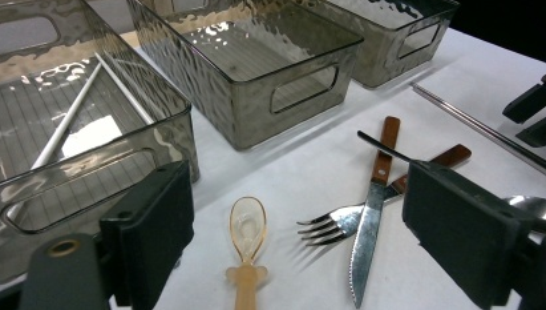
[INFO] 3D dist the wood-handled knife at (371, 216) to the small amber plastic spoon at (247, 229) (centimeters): 9.7
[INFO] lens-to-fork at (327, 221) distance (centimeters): 22.6
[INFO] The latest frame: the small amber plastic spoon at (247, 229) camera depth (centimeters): 21.8
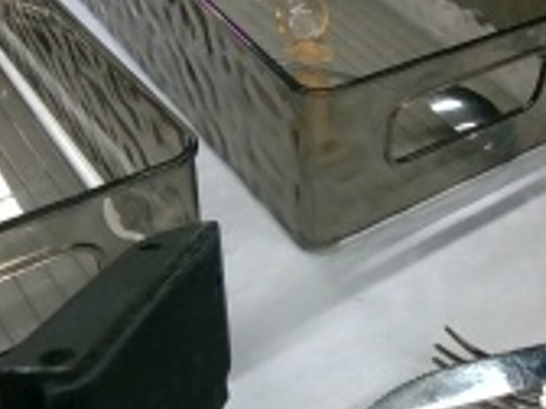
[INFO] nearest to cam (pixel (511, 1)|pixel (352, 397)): pixel (352, 397)
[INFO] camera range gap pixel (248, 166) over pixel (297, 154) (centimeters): 4.4
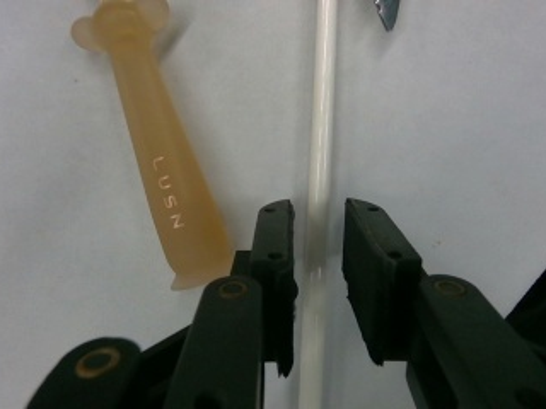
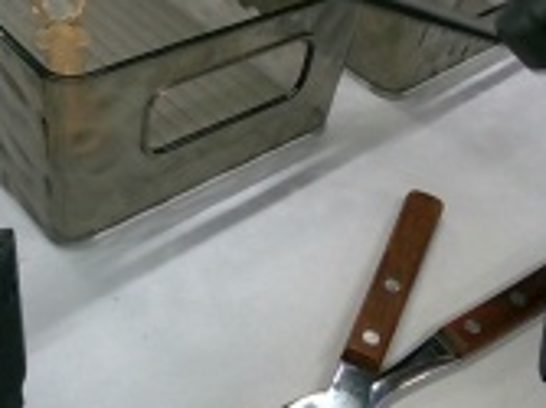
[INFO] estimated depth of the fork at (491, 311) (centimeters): 26.5
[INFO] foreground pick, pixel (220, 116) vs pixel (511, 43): pixel (511, 43)
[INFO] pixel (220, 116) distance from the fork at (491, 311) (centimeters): 14.5
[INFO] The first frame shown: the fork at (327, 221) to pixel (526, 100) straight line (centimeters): 26.0
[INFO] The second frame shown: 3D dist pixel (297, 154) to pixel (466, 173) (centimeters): 9.0
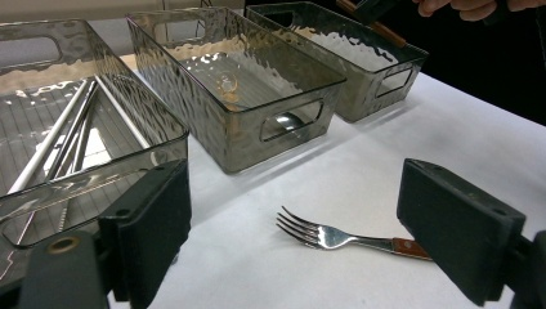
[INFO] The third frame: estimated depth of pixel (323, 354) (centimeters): 11.9
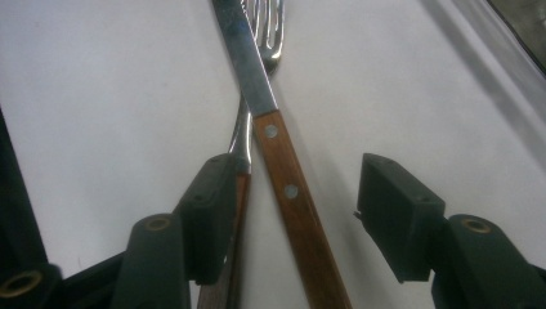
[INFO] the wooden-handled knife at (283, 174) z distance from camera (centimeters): 10.1
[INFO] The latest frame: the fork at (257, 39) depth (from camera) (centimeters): 14.3
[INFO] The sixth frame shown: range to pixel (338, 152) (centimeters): 12.9
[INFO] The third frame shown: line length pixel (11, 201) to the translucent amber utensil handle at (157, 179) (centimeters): 5.1
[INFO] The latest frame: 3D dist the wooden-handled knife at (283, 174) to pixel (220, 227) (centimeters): 3.3
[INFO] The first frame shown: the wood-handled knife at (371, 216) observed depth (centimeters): 22.5
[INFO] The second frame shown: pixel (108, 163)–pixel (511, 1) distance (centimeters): 19.8
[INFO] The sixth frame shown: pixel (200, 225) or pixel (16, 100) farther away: pixel (16, 100)
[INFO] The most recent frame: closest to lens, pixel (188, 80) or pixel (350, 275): pixel (350, 275)
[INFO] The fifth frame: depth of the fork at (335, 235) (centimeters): 24.1
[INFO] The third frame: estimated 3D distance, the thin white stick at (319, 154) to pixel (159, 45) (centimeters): 5.6
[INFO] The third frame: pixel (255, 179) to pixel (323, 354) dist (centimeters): 6.0
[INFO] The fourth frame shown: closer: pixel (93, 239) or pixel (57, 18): pixel (93, 239)
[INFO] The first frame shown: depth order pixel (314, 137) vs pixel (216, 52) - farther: pixel (216, 52)
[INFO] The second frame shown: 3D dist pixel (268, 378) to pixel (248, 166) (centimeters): 9.2
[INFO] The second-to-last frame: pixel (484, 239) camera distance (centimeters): 6.4
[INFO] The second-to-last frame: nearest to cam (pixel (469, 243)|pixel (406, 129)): pixel (469, 243)
